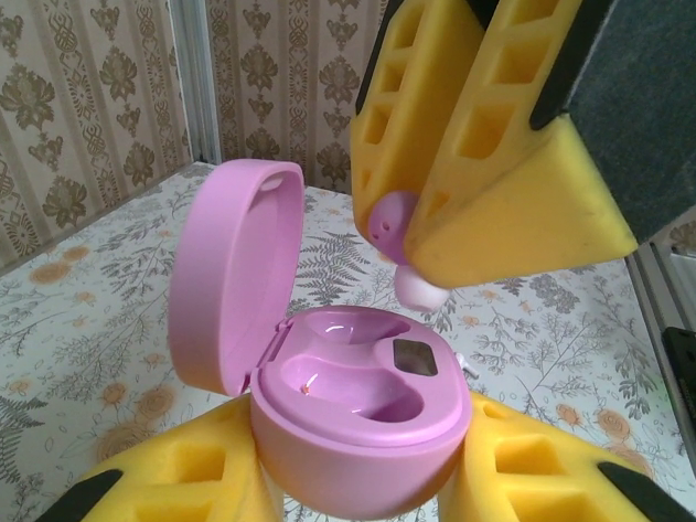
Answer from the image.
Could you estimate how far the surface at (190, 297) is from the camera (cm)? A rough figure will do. 6 centimeters
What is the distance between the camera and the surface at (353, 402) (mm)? 77 millimeters
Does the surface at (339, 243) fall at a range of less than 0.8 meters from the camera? yep
